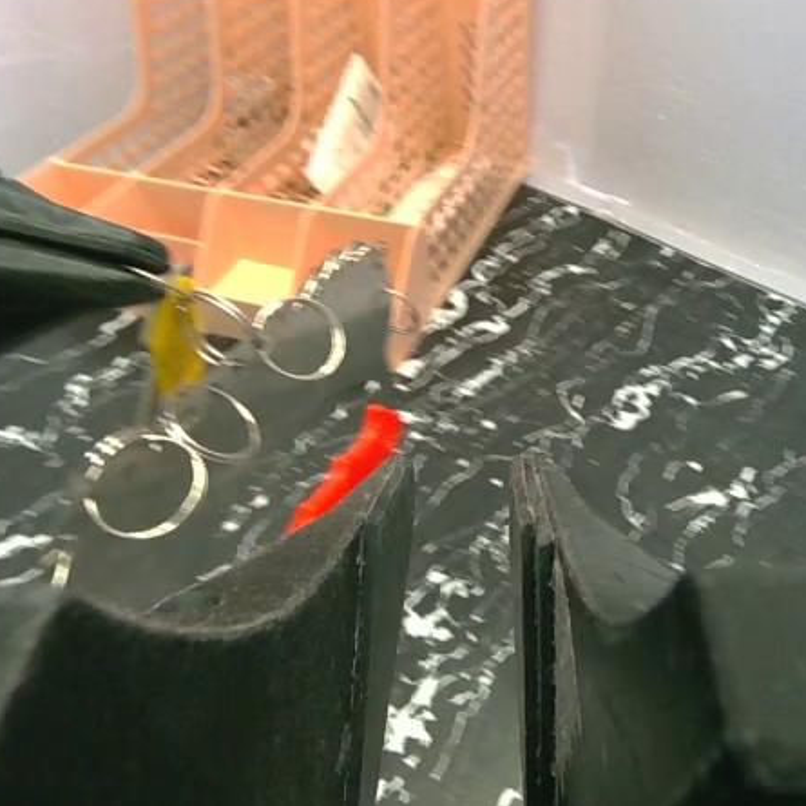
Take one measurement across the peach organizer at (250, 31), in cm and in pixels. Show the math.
True span ≈ 37.2 cm
Edge pixels: (105, 125), (527, 134)
Apparent span = √((527 − 105)² + (134 − 125)²) = 422 px
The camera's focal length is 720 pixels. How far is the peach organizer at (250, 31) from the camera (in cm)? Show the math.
Depth = focal length × true span / apparent span = 720 × 37.2 / 422 = 63.5 cm
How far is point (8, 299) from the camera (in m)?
0.162
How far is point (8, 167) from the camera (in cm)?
65.7
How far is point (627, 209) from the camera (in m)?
0.657
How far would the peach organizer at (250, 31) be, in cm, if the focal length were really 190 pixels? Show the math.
Depth = focal length × true span / apparent span = 190 × 37.2 / 422 = 16.7 cm
